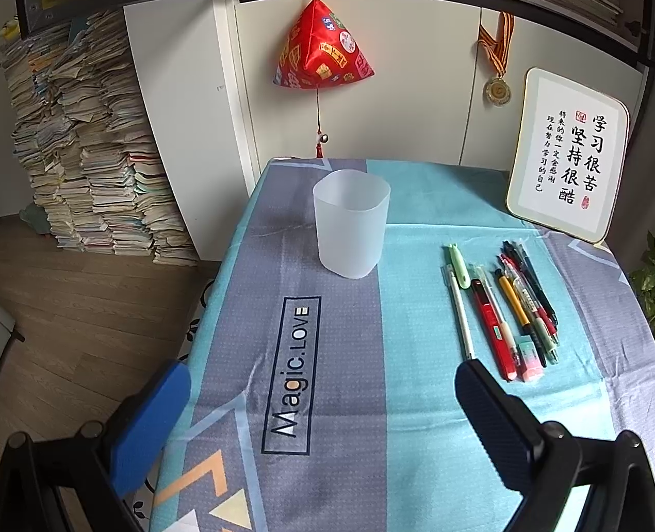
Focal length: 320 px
> How do the spot at 252,441 and the cup at 351,224 compare, which is closer to the camera?
spot at 252,441
> Please report the distance between the lens and the spot at 123,261. Report lengths in m. Digits only.
1.15
> How far does the spot at 340,211 lie from the point of view of this shot (m)? Digits only.
0.29
> How far from the camera would you say the spot at 102,355 is (m)? Digits only.
0.84
> Let me know the depth of the spot at 336,333. Report lengths in m. Digits only.
0.30
> What's the distance from my viewpoint to the spot at 298,294 (m)? Digits only.
0.34
